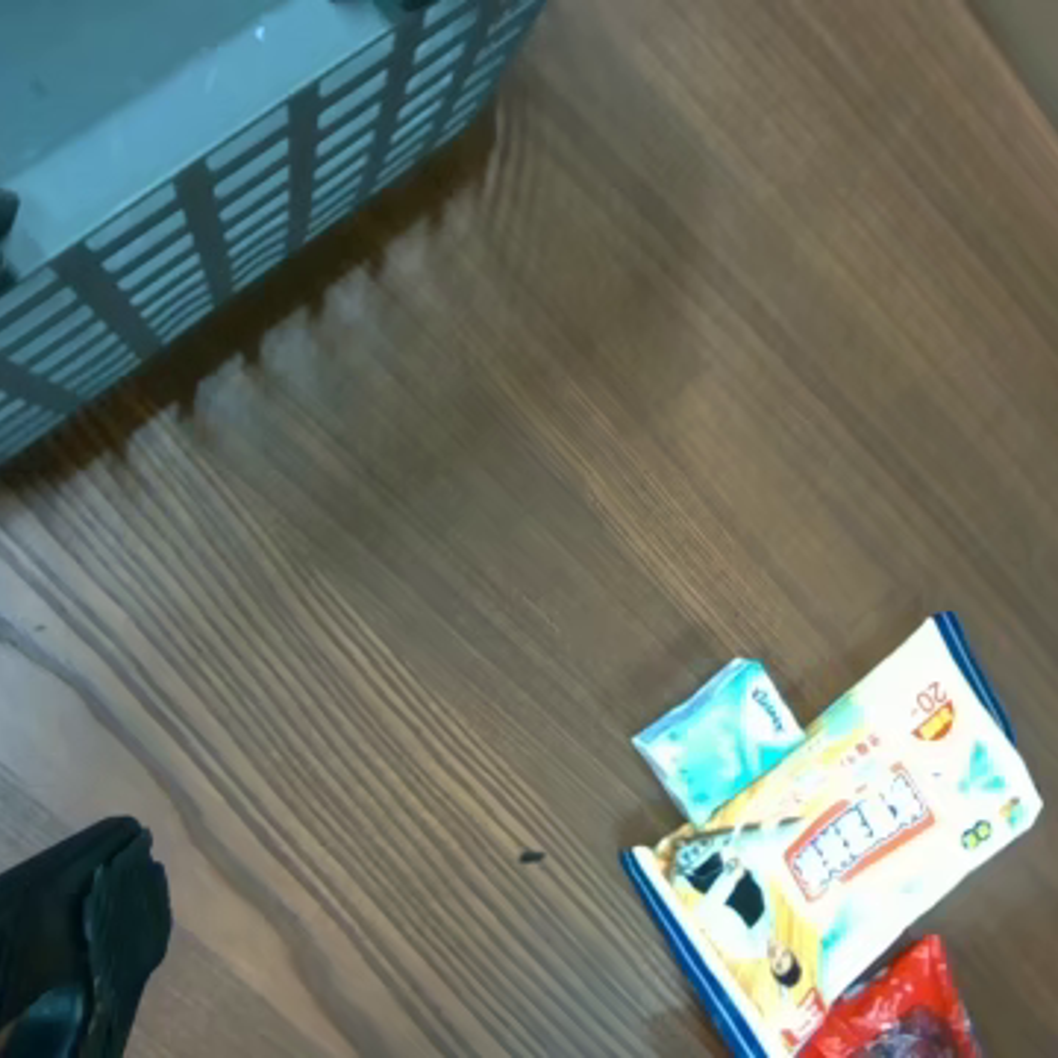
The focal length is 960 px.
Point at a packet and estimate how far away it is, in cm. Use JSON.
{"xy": [789, 886], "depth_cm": 48.5}
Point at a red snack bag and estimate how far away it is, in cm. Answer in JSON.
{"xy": [918, 1009], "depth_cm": 51.3}
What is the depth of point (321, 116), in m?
0.234
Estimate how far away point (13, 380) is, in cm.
27.2
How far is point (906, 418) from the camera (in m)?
0.550
